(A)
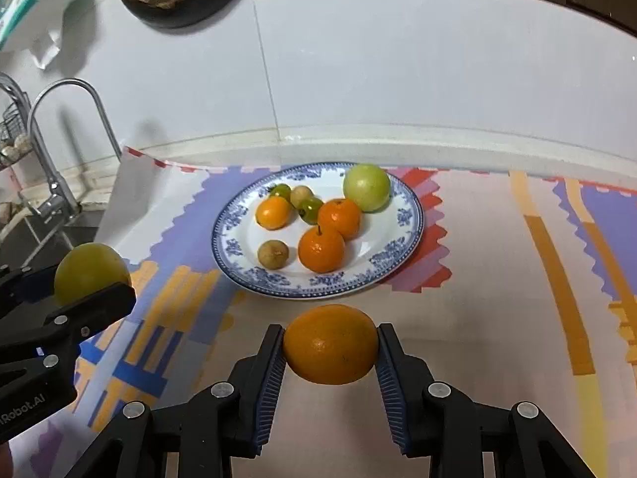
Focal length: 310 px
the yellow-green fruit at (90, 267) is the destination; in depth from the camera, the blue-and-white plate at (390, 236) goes closer
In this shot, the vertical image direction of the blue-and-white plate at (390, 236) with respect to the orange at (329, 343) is up.
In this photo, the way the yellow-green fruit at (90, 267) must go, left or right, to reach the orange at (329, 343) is right.
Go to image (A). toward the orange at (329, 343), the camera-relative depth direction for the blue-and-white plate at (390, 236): closer
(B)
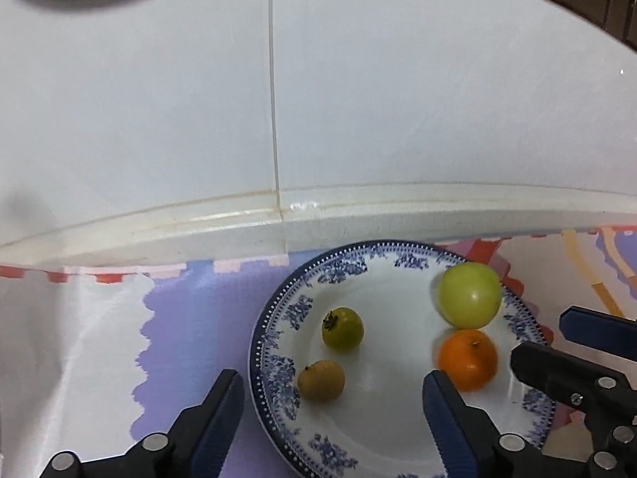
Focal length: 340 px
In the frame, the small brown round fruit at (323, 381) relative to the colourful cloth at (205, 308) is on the right.
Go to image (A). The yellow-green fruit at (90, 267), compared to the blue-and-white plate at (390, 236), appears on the left side in the image.
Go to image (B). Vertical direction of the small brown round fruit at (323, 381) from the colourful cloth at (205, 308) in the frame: down
